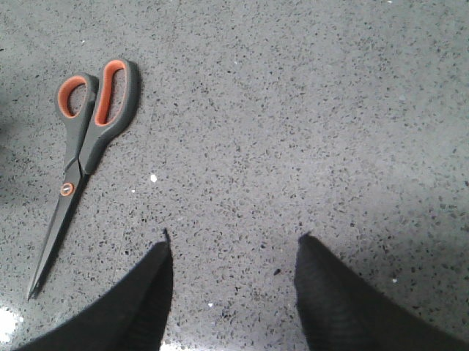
Prompt: Operator check: the scissors seen at x=84, y=153 left or right of TCP?
Response: Left.

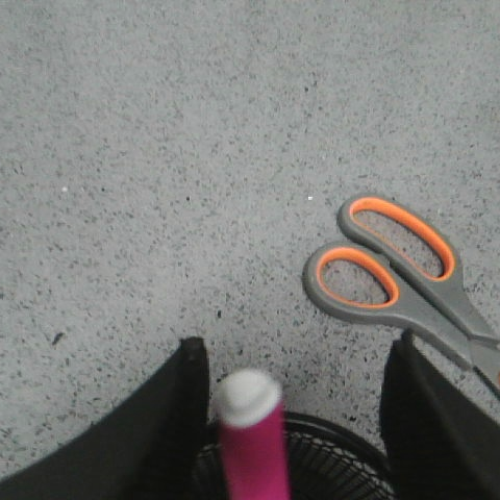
Prompt: Operator check: the pen left or right of TCP?
Response: Left.

